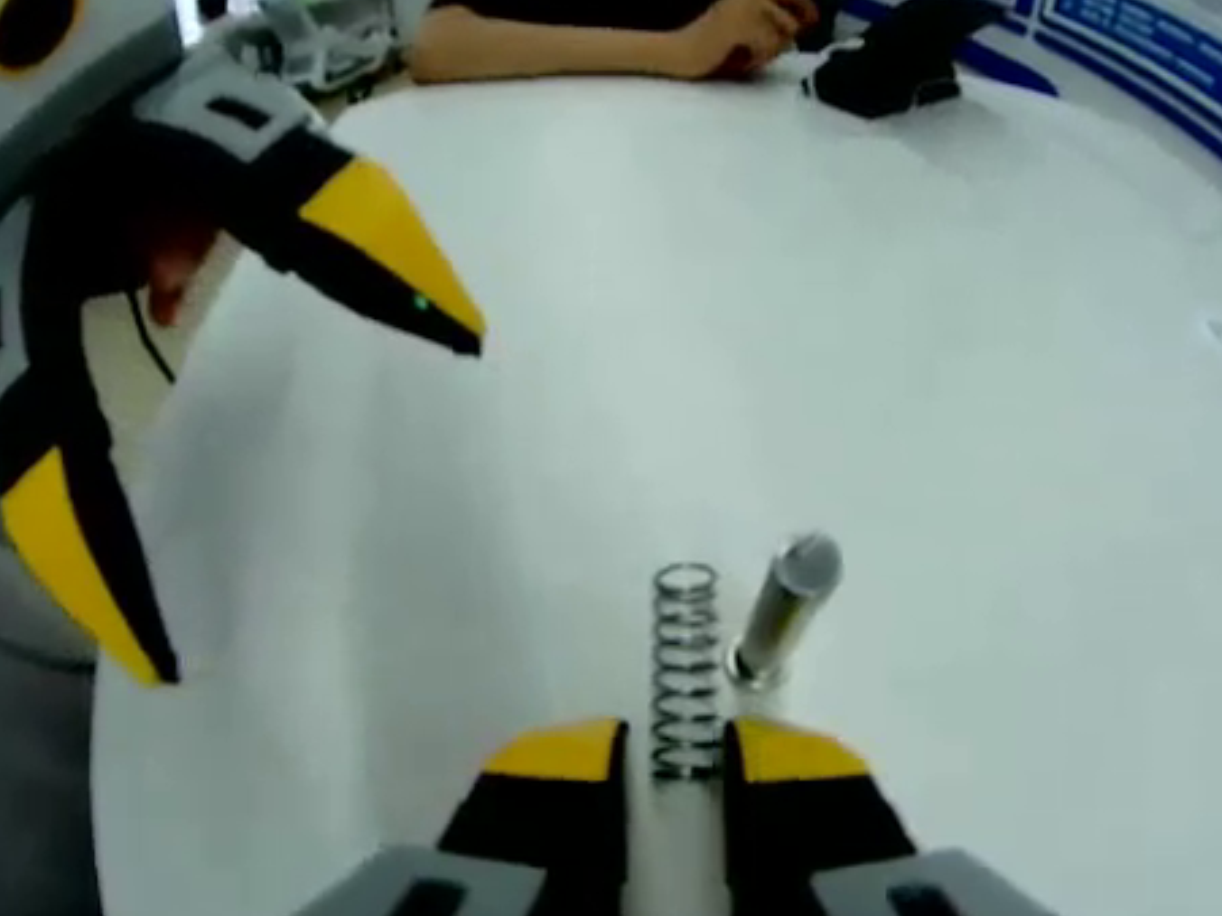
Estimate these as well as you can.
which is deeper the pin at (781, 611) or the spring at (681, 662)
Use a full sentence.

In this photo, of the pin at (781, 611) and the spring at (681, 662), the more distant one is the spring.

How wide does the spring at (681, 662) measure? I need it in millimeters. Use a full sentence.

To grasp the spring at (681, 662), the gripper must open about 17 millimeters.

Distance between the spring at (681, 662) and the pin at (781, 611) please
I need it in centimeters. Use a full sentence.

The real-world distance between the spring at (681, 662) and the pin at (781, 611) is approximately 4.9 centimeters.

